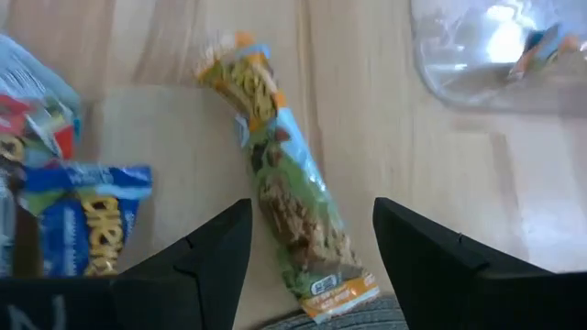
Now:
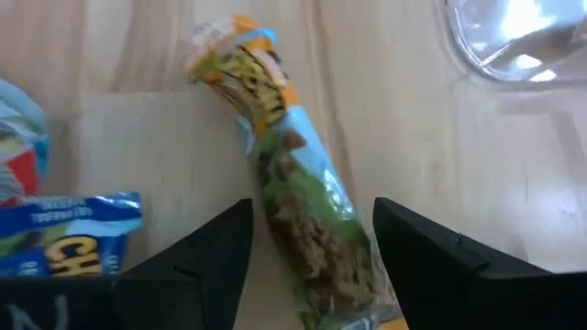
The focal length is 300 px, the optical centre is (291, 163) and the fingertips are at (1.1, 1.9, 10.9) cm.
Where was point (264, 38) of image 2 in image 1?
[260, 54]
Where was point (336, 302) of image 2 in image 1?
[310, 261]
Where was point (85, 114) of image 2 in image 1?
[108, 99]
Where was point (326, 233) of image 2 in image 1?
[304, 208]
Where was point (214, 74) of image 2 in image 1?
[218, 81]
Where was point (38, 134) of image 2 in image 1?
[73, 112]
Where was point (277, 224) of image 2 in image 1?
[266, 200]
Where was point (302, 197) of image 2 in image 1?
[287, 180]
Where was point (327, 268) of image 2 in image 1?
[305, 234]
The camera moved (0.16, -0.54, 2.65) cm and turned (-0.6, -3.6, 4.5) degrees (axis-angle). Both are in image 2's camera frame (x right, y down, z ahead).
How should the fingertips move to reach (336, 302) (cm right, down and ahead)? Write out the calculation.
Match in image 1: (310, 261)
Lens distortion: small
With the camera's turn undone = (310, 261) rotated by (0.6, 3.6, -4.5) degrees = (336, 256)
Shift in y = 256 − 302 = -46 px
Pixels from centre = 256 − 163 = 93 px
Depth = (focal length × move down − pixels from centre × move ahead) / shift = (300 × (-0.54) − 93 × 2.65) / (-46) = (-162 − 246.45) / (-46) = -408.45 / (-46) = 8.9 cm
Right of the camera = (x − centre x) × depth / focal length = (336 − 291) × 8.9 / 300 = 1.3 cm
Down from the camera = (y − centre y) × depth / focal length = (302 − 163) × 8.9 / 300 = 4.1 cm
Offset = (right, down, depth) − fingertips = (1.3, 4.1, 8.9) − (1.1, 1.9, 10.9) = (0.2, 2.2, -2.0) cm
If I closed now, would that point be between the fingertips? maybe
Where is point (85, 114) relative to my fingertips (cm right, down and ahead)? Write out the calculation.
Match in image 1: (108, 99)
Lens distortion: small
With the camera's turn undone = (108, 99) rotated by (0.6, 3.6, -4.5) degrees = (128, 111)
Shift in x = 128 − 85 = 43 px
Pixels from centre = 128 − 291 = -163 px
Depth = (focal length × move right − pixels from centre × move ahead) / shift = (300 × 0.16 − (-163) × 2.65) / 43 = (48 − (-431.95)) / 43 = 479.95 / 43 = 11.2 cm
Right of the camera = (x − centre x) × depth / focal length = (85 − 291) × 11.2 / 300 = -7.7 cm
Down from the camera = (y − centre y) × depth / focal length = (114 − 163) × 11.2 / 300 = -1.8 cm
Offset = (right, down, depth) − fingertips = (-7.7, -1.8, 11.2) − (1.1, 1.9, 10.9) = (-8.8, -3.7, 0.3) cm
If I closed now, would that point be between the fingertips? no
